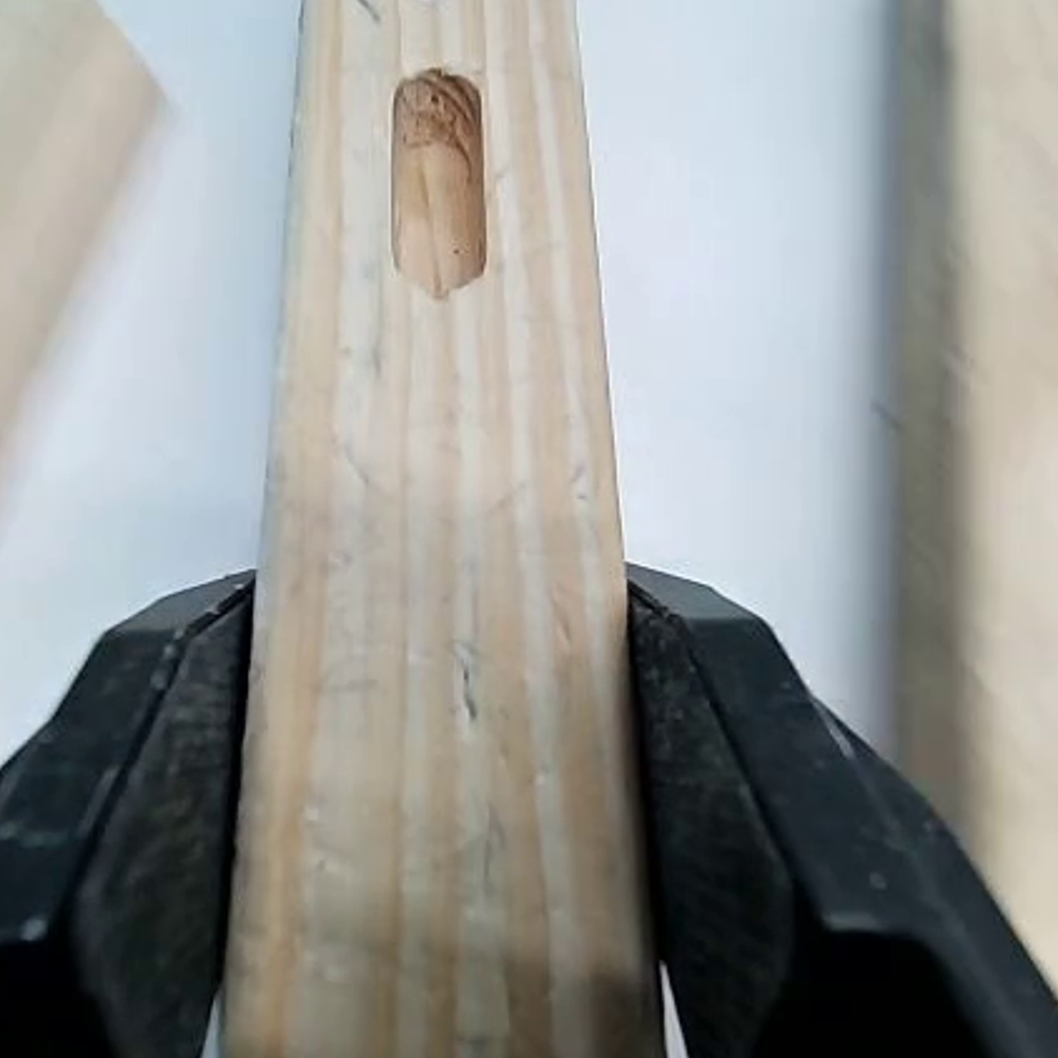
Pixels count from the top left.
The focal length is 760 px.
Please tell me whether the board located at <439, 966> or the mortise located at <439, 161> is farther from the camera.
The mortise

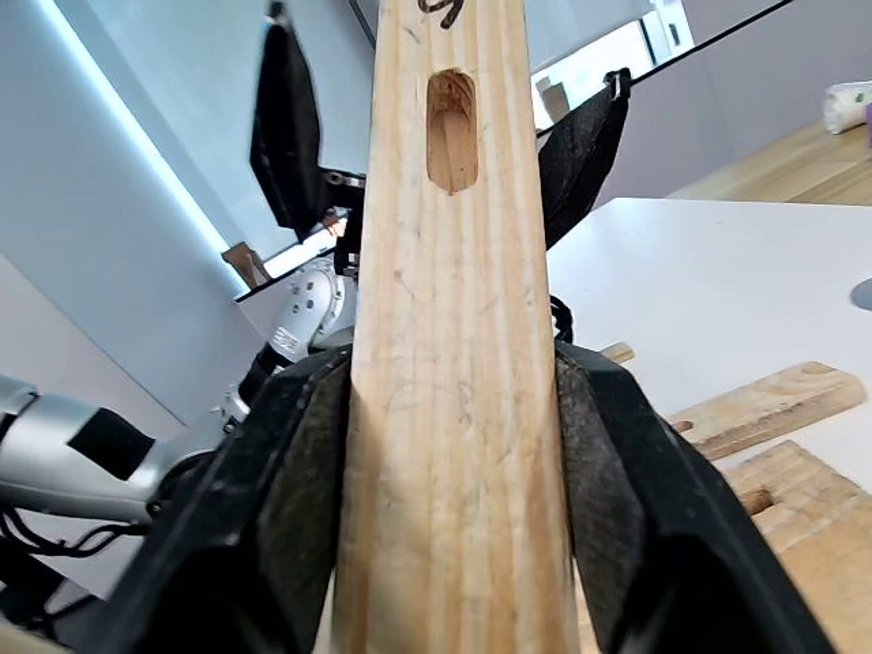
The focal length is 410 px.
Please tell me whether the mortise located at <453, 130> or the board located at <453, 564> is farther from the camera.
The mortise

